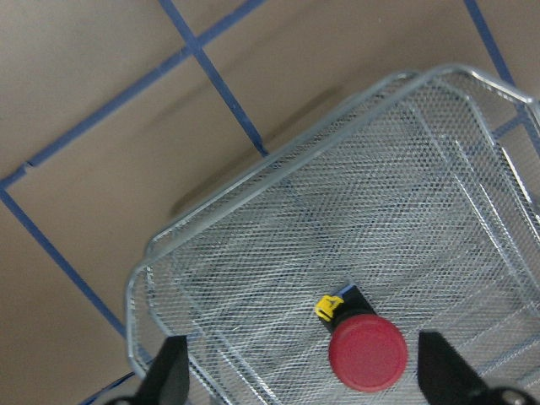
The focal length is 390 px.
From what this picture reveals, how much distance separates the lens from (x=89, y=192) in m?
0.383

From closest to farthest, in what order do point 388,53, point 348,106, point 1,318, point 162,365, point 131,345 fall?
point 162,365, point 131,345, point 348,106, point 388,53, point 1,318

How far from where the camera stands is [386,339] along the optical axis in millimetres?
206

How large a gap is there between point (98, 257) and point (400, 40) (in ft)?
1.198

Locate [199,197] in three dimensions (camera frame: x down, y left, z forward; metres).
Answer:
(-0.007, 0.071, 0.391)

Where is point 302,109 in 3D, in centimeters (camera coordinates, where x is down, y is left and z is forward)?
(-9.1, -3.0, 37.7)

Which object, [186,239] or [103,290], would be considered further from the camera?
[103,290]

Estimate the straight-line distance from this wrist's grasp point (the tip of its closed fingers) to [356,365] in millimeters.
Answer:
63

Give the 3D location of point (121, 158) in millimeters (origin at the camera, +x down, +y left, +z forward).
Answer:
(-44, 144, 378)

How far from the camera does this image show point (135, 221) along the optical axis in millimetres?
393

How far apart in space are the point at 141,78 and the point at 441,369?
34.0cm

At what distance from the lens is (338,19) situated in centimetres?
36.1

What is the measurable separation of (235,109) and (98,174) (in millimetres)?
147

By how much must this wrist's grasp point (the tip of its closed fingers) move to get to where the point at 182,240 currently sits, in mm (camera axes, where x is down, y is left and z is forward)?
(-36, 66, 79)

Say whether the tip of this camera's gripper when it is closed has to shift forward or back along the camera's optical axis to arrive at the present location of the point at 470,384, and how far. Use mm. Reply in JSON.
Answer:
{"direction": "back", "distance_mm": 50}

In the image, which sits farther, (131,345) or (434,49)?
(434,49)

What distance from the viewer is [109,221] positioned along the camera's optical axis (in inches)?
15.41

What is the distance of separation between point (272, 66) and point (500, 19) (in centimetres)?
22.1

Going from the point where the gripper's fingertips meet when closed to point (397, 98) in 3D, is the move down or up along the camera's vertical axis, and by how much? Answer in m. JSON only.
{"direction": "up", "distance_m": 0.118}

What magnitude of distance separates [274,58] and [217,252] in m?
0.194

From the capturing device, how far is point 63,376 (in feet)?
1.403

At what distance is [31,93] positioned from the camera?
1.177ft

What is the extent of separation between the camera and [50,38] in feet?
1.145

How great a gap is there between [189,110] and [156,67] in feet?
0.157

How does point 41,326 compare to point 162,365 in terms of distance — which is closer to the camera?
point 162,365

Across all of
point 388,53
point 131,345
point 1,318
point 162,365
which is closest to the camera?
point 162,365

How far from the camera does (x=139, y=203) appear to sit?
0.389 m
